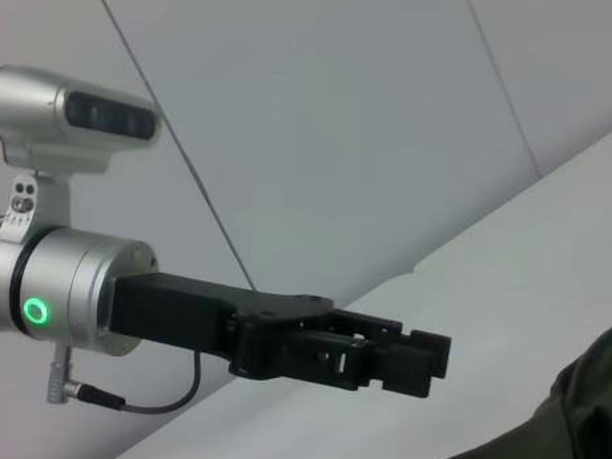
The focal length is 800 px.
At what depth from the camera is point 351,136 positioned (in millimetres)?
896

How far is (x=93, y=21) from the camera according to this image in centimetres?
77.8

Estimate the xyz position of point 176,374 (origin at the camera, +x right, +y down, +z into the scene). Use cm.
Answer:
(-13.6, 15.2, 84.2)

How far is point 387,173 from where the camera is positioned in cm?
91.7

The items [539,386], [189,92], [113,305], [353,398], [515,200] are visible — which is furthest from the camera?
[515,200]

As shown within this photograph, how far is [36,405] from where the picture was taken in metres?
0.79

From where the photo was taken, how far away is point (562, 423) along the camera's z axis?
0.49 metres

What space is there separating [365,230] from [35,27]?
0.41 m

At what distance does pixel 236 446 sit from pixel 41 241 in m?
0.34

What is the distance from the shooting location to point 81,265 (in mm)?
412

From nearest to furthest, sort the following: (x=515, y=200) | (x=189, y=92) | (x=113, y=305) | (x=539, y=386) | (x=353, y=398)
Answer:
1. (x=113, y=305)
2. (x=539, y=386)
3. (x=353, y=398)
4. (x=189, y=92)
5. (x=515, y=200)

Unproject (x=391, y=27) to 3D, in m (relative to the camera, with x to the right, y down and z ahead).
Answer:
(0.095, -0.225, 0.901)

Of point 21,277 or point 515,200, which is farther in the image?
point 515,200

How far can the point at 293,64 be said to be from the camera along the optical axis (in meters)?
0.86

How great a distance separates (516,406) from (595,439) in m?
0.10

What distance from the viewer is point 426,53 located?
36.24 inches

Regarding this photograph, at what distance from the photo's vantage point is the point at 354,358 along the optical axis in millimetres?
391

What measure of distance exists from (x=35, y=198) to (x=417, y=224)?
22.93 inches

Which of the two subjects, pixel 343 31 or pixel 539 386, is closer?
pixel 539 386

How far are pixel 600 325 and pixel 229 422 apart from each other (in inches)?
13.40

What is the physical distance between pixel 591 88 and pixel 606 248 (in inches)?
14.25

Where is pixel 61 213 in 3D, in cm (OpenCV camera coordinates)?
(-13.5, -0.9, 44.4)

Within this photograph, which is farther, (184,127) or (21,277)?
(184,127)
